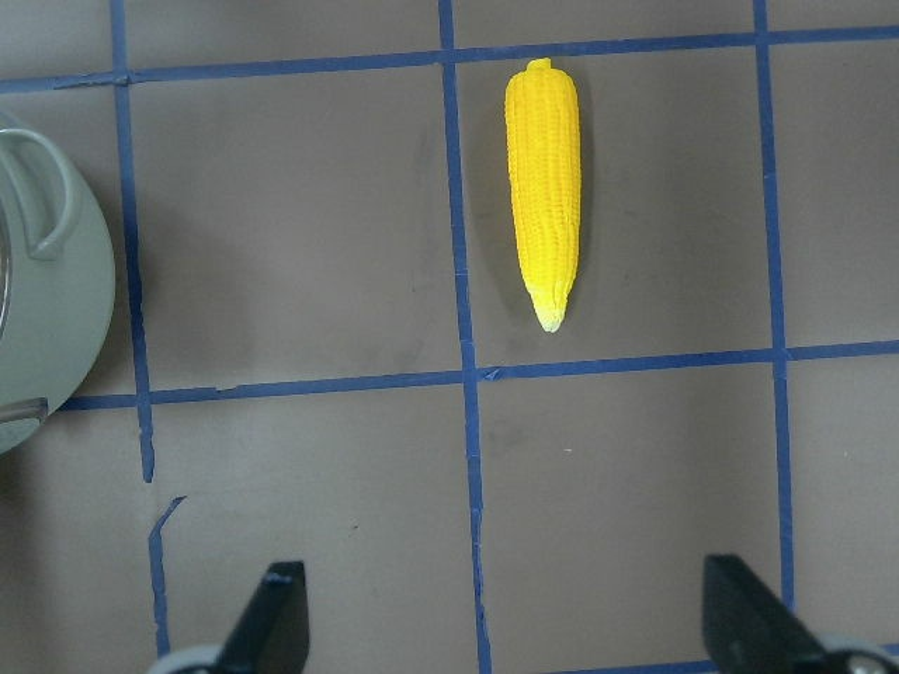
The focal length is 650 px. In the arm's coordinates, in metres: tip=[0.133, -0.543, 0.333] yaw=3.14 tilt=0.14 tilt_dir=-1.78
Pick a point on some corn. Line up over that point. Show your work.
Corn: at (541, 97)
Spot straight below the gripper: (461, 428)
Error right in the picture ~ 0.058 m
Error up in the picture ~ 0.228 m
Picture right, in the arm's axes = (cos(yaw), sin(yaw)) = (cos(3.14), sin(3.14)) = (-1.000, 0.002)
Picture up, in the arm's axes = (-sin(yaw), cos(yaw)) = (-0.002, -1.000)
Move = error right * picture right + error up * picture up = 0.058 * (-1.000, 0.002) + 0.228 * (-0.002, -1.000) = (-0.058, -0.228) m
New position = tip + move = (0.133, -0.543) + (-0.058, -0.228) = (0.075, -0.771) m
Distance to move = sqrt((-0.058)**2 + (-0.228)**2) = 0.235 m
Lined up to begin with (within 0.02 m)? 0.235 >= 0.02, so no
